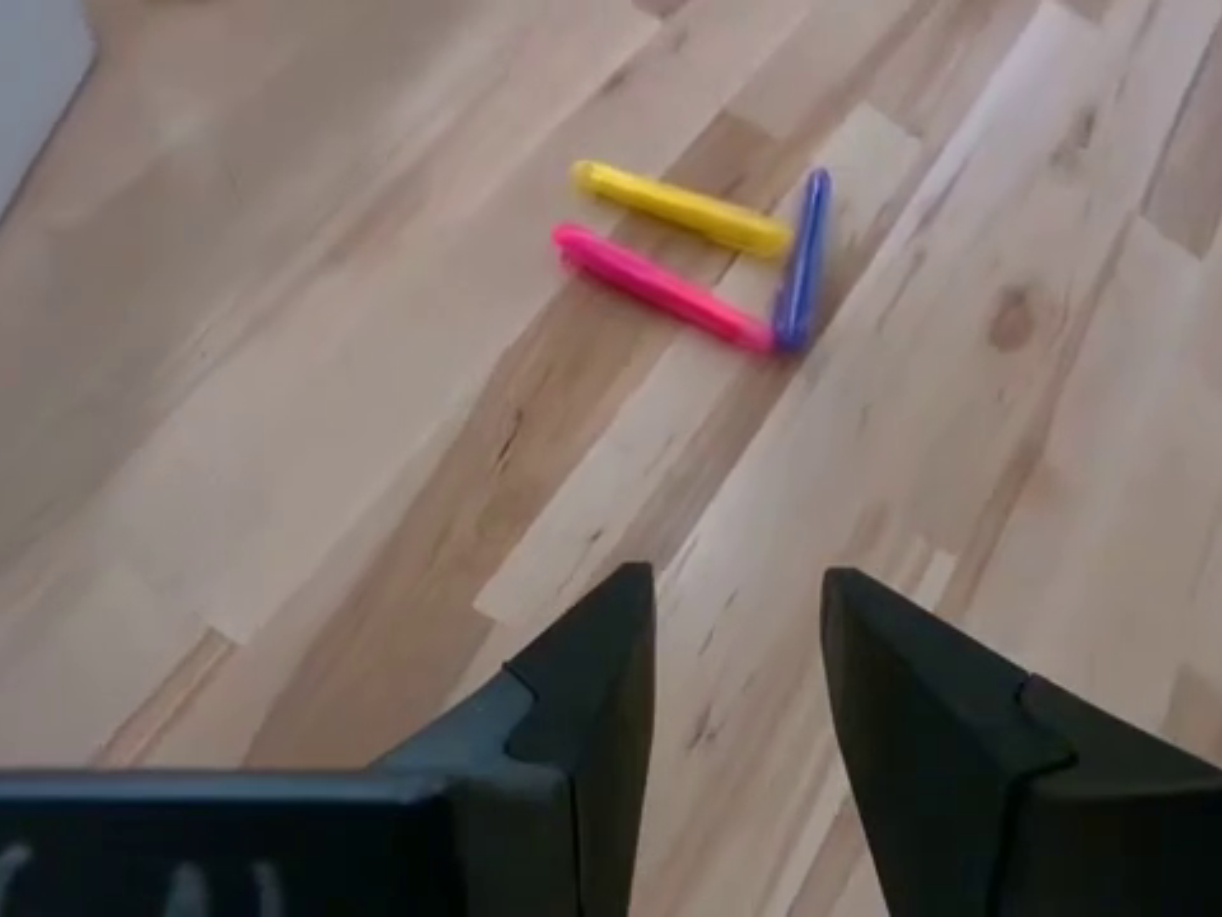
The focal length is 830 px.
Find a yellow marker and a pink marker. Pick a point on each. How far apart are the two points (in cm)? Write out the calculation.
Yellow marker: at (737, 227), depth: about 31.8 cm
Pink marker: at (589, 253), depth: about 29.9 cm
Difference in the image plane: about 5.7 cm
Depth difference = 31.8 - 29.9 = 1.9 cm
Total distance = sqrt(difference in the image plane^2 + depth difference^2) = sqrt(5.7^2 + 1.9^2) = 6.0 cm
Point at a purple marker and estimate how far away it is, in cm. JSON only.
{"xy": [793, 306], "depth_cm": 31.5}
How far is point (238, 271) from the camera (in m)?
0.274
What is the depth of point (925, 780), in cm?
7.5
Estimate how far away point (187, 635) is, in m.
0.235
